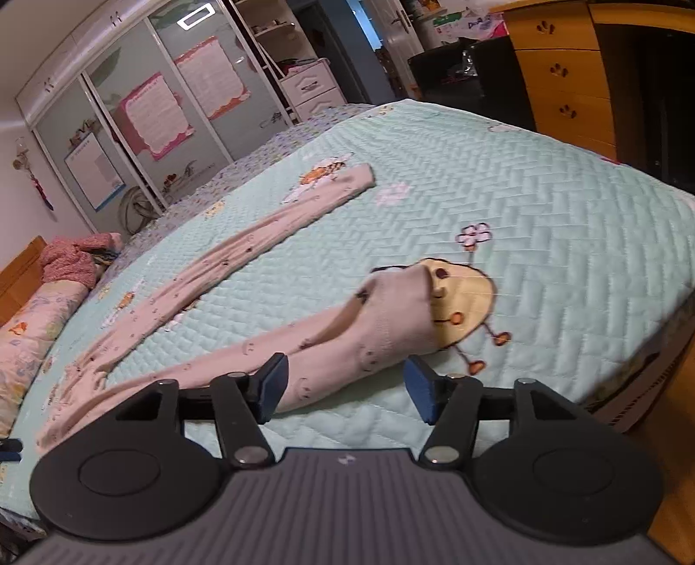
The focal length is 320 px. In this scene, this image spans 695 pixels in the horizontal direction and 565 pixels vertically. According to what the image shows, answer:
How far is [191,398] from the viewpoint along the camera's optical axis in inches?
3.19

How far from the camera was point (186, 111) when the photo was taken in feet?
6.595

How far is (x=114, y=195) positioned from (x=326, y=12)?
8.617 ft

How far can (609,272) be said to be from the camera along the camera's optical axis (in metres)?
0.175

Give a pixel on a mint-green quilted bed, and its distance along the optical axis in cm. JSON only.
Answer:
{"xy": [543, 209], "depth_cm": 24.9}

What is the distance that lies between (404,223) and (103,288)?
4.151 ft

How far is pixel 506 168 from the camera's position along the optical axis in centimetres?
31.7

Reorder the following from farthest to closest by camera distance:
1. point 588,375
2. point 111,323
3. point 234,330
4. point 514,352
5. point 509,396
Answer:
point 111,323 > point 234,330 > point 514,352 > point 588,375 > point 509,396

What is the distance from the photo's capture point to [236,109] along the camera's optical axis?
210.9 cm

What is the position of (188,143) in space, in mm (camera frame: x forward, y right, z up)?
(2146, -1260, 1112)

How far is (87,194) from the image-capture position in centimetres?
208.3

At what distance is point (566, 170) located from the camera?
0.896 feet

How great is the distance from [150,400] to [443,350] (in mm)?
170

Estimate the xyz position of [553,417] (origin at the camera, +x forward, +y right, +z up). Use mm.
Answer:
(68, 53, -35)

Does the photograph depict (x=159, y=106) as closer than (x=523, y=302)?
No

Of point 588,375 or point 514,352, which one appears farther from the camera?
point 514,352

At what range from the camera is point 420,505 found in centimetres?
4.3

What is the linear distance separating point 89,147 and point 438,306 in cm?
304.2
